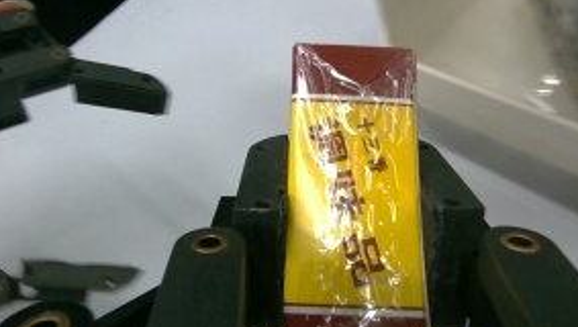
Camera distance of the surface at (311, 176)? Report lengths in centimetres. 8.6 cm
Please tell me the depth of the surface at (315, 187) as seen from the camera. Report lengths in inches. 3.4 in
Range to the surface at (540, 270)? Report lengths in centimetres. 6.4 cm
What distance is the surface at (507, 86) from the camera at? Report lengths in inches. 9.9 in
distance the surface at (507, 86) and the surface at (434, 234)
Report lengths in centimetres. 20.7 cm
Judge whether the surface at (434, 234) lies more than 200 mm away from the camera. no
